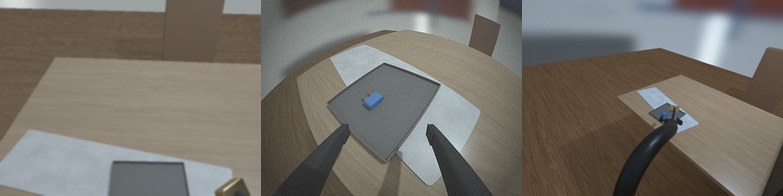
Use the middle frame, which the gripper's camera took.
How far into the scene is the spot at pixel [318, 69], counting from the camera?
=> 15.6 in
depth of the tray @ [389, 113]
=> 8.4 in
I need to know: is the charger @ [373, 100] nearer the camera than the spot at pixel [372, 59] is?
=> yes
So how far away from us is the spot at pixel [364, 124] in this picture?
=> 7.7 in
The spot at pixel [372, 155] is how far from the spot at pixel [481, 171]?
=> 8.3 in
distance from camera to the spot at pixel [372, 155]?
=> 6.3 in
